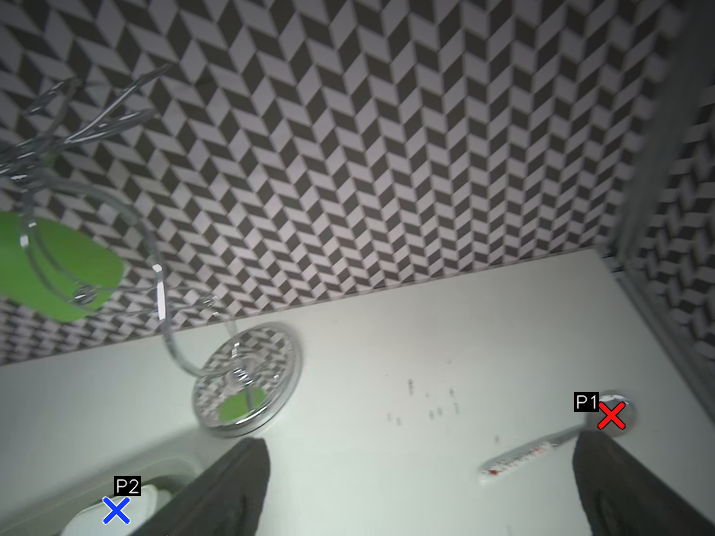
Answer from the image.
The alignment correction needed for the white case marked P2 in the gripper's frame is 0.28 m left and 0.26 m down.
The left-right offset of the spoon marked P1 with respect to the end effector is 0.23 m right.
